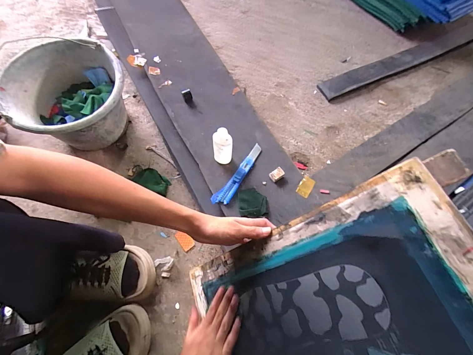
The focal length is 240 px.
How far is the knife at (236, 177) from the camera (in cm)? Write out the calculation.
Edge pixels: (261, 147), (213, 203)
Real size across the line of sight ≈ 15.7 cm
Size in the image = √((261 - 213)² + (203 - 147)²) = 74 px
Distance = focal length · real size / size in the image = 240 · 15.7 / 74 = 50.9 cm
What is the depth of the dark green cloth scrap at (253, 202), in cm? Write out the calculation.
Edge pixels: (237, 202), (268, 202)
Real size across the line of sight ≈ 6.2 cm
Size in the image = 268 - 237 = 31 px
Distance = focal length · real size / size in the image = 240 · 6.2 / 31 = 48.0 cm
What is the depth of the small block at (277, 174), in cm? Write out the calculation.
Edge pixels: (270, 179), (283, 170)
Real size across the line of sight ≈ 3.3 cm
Size in the image = √((283 - 270)² + (179 - 170)²) = 16 px
Distance = focal length · real size / size in the image = 240 · 3.3 / 16 = 49.5 cm
